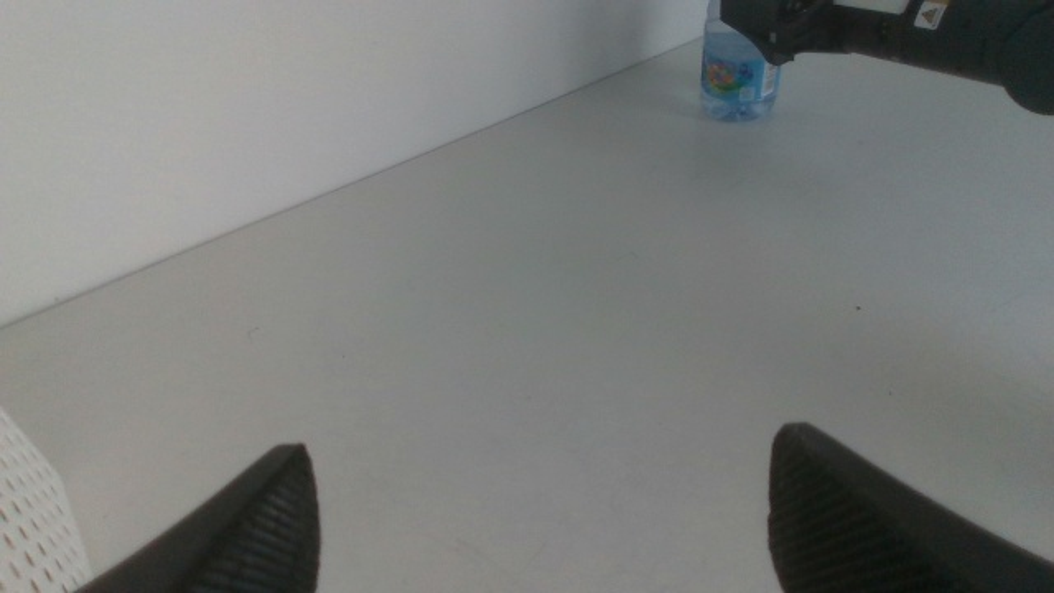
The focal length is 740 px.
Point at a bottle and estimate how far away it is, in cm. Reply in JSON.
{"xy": [741, 76], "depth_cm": 61.3}
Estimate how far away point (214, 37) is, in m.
0.515
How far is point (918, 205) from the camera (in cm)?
55.2
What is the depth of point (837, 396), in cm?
44.5
